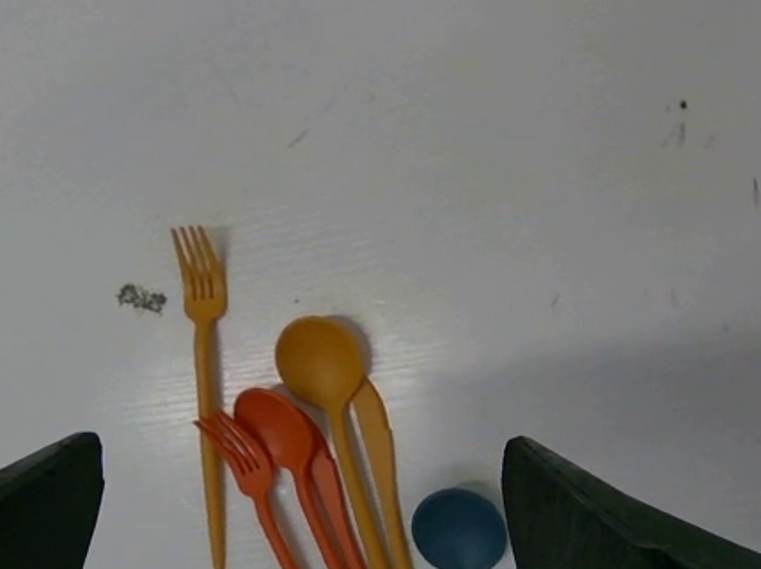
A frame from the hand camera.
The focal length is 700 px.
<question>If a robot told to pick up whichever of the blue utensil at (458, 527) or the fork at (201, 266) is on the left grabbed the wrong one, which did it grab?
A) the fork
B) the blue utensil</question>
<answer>B</answer>
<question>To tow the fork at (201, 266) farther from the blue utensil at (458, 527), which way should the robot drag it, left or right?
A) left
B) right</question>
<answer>A</answer>
